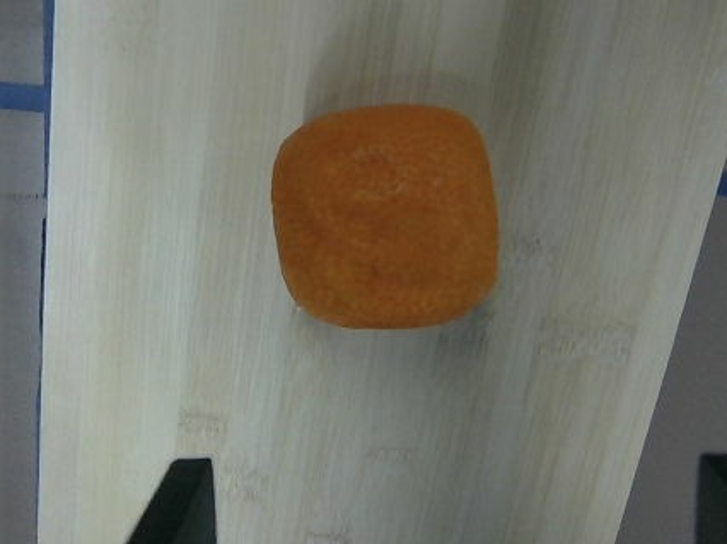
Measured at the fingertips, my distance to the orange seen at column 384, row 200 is 0.068 m.
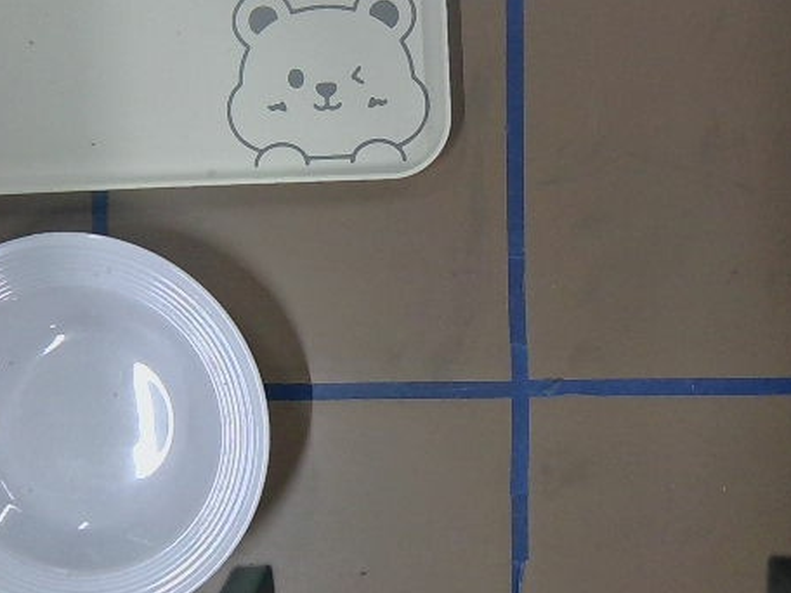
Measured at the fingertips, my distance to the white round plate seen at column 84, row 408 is 0.389 m.
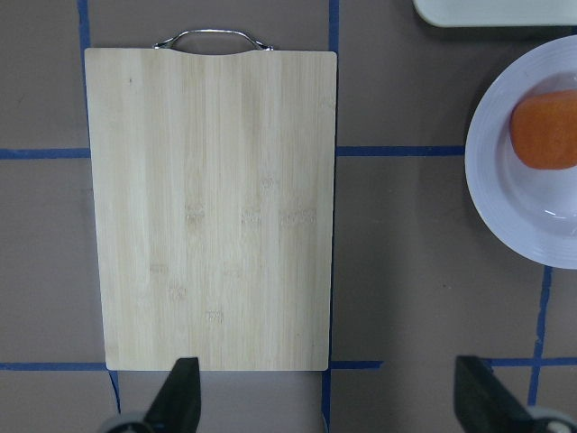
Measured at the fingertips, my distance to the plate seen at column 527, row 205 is 0.361 m.
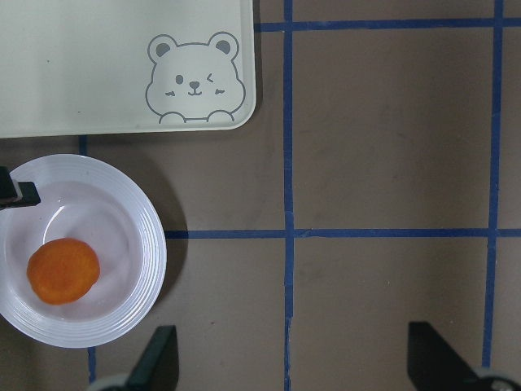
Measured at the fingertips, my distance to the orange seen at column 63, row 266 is 0.343 m.
